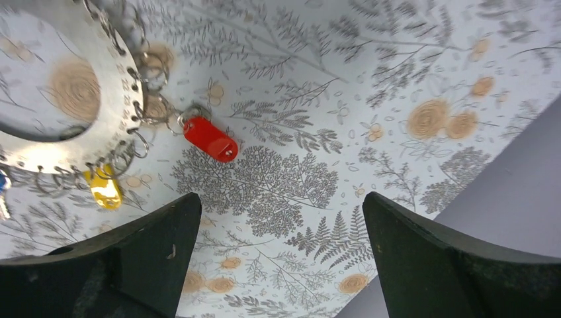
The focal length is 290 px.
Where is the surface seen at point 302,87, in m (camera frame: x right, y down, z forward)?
(0.015, -0.059, 0.225)

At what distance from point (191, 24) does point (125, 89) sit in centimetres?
6.3

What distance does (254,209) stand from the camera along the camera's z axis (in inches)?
11.06

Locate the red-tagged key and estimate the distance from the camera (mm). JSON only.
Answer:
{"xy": [210, 139], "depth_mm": 226}

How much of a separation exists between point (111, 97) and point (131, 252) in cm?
15.3

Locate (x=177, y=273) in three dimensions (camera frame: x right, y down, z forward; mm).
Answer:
(-43, 45, 117)

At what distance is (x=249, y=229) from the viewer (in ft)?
0.965

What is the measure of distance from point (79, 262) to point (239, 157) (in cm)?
18.8

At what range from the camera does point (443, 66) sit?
23.9 cm

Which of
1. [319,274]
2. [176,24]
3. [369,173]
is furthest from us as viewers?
[319,274]

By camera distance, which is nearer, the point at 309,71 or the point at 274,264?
the point at 309,71

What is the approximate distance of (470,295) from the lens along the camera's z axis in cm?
6.4

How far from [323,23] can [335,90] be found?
5.2 centimetres

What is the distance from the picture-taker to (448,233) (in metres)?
0.088

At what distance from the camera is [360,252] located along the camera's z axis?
35.0cm

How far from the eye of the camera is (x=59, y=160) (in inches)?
8.39

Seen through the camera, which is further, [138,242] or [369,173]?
[369,173]

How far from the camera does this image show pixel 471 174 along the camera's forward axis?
1.035ft
